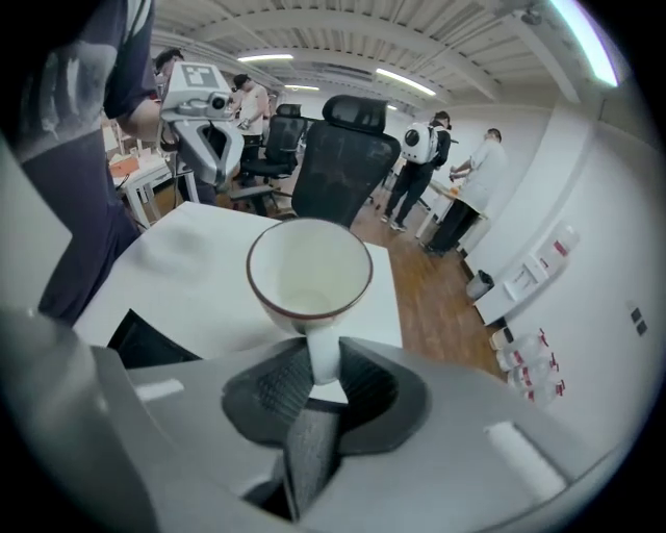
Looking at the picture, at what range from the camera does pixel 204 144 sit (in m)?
0.122

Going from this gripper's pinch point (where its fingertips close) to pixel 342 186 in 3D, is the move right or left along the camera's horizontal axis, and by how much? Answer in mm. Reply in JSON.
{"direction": "right", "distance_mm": 67}

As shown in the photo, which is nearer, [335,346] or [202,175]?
[335,346]

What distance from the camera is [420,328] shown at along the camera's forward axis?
109.7 cm

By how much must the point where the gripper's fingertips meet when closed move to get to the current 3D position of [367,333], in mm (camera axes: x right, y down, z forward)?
(81, 80, 172)

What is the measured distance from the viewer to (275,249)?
123 mm

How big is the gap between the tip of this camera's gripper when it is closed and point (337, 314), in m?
0.025

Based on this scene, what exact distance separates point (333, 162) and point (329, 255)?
609 mm

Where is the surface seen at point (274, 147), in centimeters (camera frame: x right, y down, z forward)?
(-53.5, -114.0, 128.8)

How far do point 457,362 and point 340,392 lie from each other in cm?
136.0

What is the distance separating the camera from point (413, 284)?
4.617ft

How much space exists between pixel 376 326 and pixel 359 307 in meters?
0.051

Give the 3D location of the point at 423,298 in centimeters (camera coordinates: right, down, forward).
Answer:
(87.4, 32.3, 131.2)

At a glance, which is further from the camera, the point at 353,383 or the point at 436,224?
the point at 436,224

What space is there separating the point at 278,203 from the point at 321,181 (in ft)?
3.950

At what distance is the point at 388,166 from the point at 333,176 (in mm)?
233

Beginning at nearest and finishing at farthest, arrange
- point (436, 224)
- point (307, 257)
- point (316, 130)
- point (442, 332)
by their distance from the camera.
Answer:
point (307, 257) < point (316, 130) < point (442, 332) < point (436, 224)

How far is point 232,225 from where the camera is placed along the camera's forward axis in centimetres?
40.0

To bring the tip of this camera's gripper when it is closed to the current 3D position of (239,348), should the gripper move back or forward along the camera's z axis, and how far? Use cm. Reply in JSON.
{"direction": "forward", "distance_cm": 10.7}

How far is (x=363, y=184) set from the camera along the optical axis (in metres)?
0.614

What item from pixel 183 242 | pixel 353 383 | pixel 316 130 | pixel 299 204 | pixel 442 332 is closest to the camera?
pixel 353 383

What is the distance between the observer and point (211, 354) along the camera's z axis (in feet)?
0.644

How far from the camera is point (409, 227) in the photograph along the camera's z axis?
86.81 inches

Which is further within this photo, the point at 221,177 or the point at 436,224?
the point at 436,224

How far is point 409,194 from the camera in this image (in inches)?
72.94

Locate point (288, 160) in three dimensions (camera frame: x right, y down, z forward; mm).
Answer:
(-396, -1017, 1369)

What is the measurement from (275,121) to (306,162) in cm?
107.6
